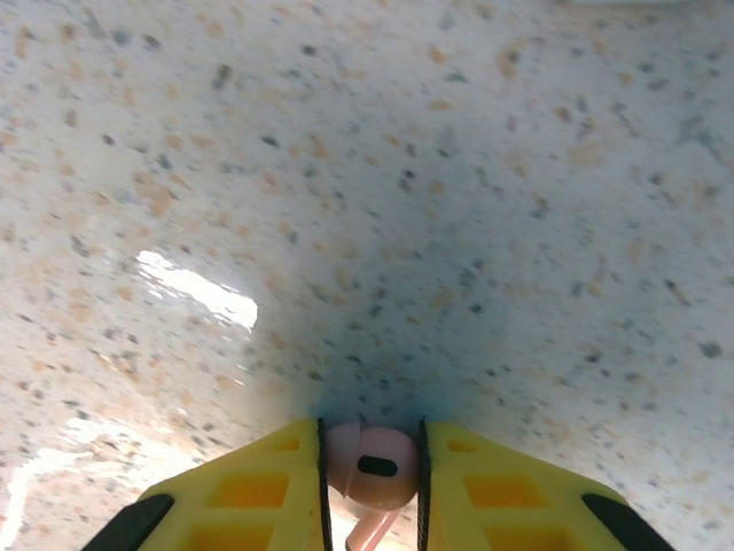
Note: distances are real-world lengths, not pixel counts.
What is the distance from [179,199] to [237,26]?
30mm

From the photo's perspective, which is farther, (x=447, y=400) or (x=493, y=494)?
(x=447, y=400)

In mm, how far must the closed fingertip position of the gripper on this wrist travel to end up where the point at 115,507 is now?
62

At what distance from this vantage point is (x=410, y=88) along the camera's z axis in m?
0.073

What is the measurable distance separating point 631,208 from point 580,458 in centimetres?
5.3

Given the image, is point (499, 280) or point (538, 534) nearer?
point (538, 534)

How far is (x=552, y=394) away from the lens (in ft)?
0.296

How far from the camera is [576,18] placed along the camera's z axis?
0.070 metres

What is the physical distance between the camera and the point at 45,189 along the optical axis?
0.260 ft

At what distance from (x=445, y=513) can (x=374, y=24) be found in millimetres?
72

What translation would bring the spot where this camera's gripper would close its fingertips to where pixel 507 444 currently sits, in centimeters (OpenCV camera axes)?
(2.8, 0.0, 0.1)

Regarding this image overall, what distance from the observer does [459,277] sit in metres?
0.083

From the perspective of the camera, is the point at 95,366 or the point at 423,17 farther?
the point at 95,366

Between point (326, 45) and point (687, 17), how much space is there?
0.185 feet

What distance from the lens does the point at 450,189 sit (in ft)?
0.256

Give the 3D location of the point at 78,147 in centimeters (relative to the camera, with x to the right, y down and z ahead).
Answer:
(-5.0, -2.3, 7.7)

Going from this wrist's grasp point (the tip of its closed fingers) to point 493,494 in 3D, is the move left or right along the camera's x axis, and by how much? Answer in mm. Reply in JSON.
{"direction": "right", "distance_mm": 18}

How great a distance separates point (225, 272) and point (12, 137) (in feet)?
0.139

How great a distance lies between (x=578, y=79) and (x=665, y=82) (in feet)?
0.046

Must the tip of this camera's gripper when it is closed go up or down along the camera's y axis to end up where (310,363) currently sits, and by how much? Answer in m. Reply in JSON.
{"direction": "up", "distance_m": 0.018}

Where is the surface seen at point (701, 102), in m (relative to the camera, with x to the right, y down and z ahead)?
(0.055, -0.029, 0.073)

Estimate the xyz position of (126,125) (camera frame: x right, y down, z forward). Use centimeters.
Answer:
(-4.1, -2.6, 7.6)

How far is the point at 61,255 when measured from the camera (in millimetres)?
83

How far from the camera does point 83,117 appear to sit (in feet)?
0.247

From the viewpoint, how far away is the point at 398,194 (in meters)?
0.078
